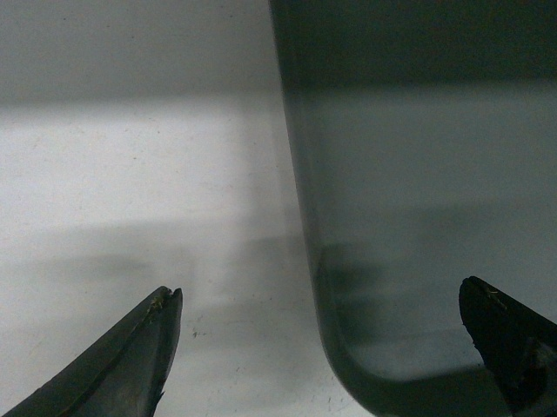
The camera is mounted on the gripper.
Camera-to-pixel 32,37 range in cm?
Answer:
approximately 13.4 cm
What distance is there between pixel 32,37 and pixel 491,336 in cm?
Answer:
approximately 18.5 cm
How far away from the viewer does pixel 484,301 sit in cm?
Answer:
approximately 9.0 cm
